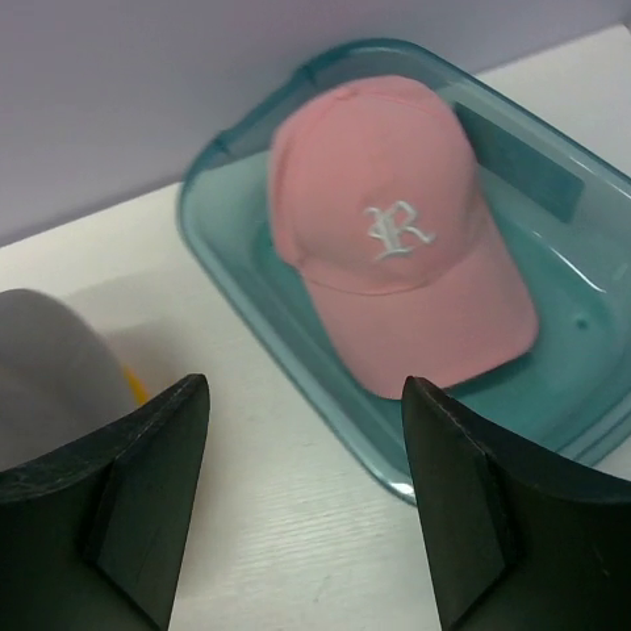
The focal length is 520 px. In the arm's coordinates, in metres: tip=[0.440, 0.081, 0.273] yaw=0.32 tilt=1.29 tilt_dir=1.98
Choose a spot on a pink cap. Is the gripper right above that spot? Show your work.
Pink cap: at (384, 226)
Going straight down, the gripper lands at: (389, 459)
Offset right in the picture ≈ 0.007 m
Offset up in the picture ≈ 0.155 m
Picture right, in the arm's axes = (cos(yaw), sin(yaw)) = (cos(0.32), sin(0.32)) = (0.949, 0.315)
Picture up, in the arm's axes = (-sin(yaw), cos(yaw)) = (-0.315, 0.949)
Move = offset right × picture right + offset up × picture up = 0.007 × (0.949, 0.315) + 0.155 × (-0.315, 0.949) = (-0.042, 0.149) m
New position = tip + move = (0.440, 0.081) + (-0.042, 0.149) = (0.398, 0.230) m
Distance to move = √((-0.042)² + 0.149²) = 0.155 m
Lined up (within 0.02 m)? 0.155 ≥ 0.02, so no
